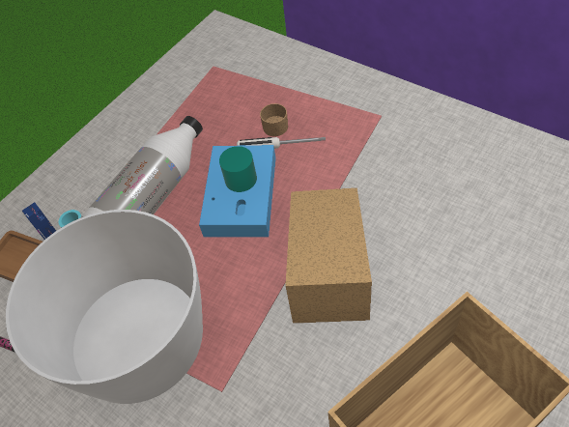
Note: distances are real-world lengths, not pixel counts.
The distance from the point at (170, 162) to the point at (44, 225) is 18.3 cm.
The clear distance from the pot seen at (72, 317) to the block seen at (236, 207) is 6.6 cm.
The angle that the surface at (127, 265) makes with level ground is 79 deg.
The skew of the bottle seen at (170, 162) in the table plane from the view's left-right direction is 61 deg.
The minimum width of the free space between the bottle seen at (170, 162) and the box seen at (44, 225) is 5.1 cm.
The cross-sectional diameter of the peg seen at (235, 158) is 4.2 cm.
